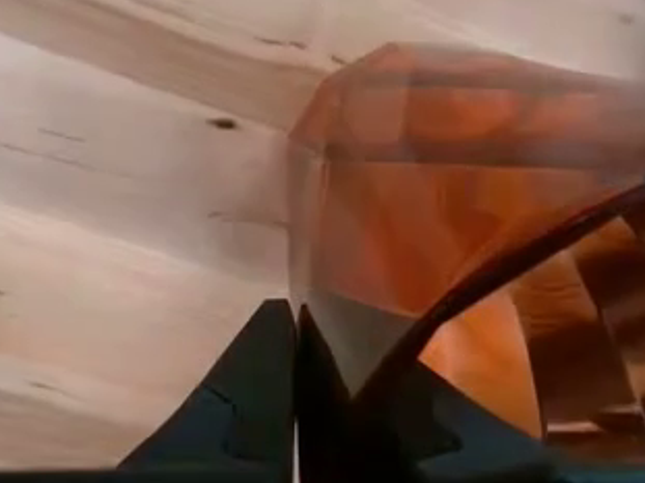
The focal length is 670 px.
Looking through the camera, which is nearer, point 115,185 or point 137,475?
point 137,475

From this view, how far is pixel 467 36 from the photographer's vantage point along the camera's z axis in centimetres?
18.6

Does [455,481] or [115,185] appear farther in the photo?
[115,185]

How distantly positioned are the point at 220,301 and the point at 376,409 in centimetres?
13.3

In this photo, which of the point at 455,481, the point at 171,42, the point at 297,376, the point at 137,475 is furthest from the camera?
the point at 171,42

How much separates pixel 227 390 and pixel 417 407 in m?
0.020

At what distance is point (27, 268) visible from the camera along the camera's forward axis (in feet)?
0.604

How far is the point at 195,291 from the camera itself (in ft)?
0.647

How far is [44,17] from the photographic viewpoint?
16.2cm

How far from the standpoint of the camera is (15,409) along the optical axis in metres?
0.199

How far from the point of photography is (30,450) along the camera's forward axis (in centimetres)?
20.5

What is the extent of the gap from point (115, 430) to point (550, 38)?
17.3 centimetres

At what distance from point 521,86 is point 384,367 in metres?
0.123

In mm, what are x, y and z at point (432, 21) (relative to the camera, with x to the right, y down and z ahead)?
(29, -59, 182)

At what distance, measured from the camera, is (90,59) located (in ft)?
0.550

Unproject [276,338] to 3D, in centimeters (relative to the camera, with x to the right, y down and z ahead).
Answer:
(-0.6, 1.3, 8.8)

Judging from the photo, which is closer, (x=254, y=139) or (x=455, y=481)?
(x=455, y=481)

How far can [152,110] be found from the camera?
0.176 m

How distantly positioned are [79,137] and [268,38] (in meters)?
0.057

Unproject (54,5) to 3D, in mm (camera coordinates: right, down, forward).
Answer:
(-68, -60, 161)

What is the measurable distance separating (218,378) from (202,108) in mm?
117

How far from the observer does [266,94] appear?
18.0 centimetres

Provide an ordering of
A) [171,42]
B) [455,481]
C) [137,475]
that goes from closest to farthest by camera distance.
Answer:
[137,475] → [455,481] → [171,42]
